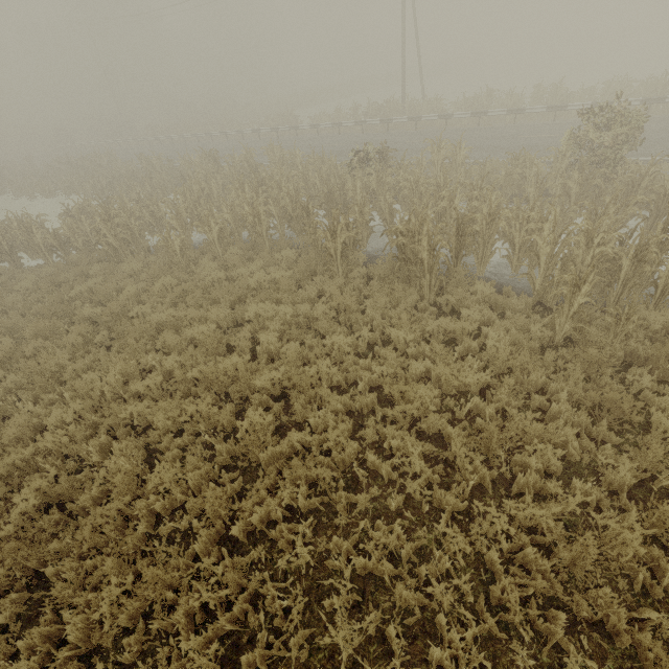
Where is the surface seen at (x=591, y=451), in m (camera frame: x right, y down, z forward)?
(3.62, 1.65, 4.72)

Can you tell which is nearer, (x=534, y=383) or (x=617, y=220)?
(x=534, y=383)

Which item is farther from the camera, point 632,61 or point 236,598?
point 632,61

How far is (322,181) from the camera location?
13.4 metres

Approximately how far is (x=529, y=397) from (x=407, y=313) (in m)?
2.90

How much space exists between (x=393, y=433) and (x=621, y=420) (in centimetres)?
323

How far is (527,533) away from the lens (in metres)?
4.16

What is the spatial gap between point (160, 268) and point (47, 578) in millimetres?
8935

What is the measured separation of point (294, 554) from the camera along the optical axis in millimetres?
3930

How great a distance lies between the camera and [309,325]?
8.06 m

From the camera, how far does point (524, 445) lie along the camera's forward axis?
4.91 metres

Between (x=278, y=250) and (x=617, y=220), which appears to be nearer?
(x=617, y=220)

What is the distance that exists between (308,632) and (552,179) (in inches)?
532

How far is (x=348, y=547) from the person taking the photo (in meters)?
4.07

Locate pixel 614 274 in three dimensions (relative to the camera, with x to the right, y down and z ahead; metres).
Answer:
(5.95, -1.28, 7.12)

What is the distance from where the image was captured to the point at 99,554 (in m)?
4.39

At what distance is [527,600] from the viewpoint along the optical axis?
368cm

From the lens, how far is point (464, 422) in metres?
5.19

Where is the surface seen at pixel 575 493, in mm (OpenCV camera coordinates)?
(3185, 2107, 4422)

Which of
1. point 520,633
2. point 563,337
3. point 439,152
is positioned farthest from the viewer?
point 439,152

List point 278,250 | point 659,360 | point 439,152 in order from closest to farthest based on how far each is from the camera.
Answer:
point 659,360
point 278,250
point 439,152
